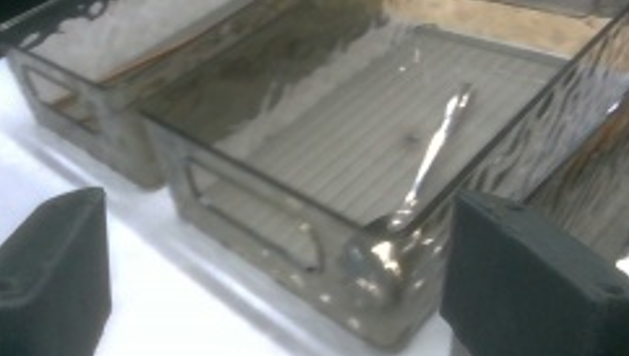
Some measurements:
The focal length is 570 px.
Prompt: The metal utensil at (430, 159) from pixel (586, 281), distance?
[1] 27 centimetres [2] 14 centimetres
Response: [1] 27 centimetres

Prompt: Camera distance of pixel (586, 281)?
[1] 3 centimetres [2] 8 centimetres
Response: [2] 8 centimetres

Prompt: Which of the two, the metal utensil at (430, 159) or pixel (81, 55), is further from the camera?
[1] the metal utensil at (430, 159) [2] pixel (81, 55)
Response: [2] pixel (81, 55)

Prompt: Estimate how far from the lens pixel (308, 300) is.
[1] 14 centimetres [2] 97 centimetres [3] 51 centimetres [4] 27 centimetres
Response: [4] 27 centimetres

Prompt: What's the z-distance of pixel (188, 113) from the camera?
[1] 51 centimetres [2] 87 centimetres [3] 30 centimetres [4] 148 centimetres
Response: [3] 30 centimetres

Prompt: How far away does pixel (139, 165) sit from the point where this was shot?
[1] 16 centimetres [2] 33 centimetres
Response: [2] 33 centimetres

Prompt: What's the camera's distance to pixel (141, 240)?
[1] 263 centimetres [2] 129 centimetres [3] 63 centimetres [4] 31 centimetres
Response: [4] 31 centimetres

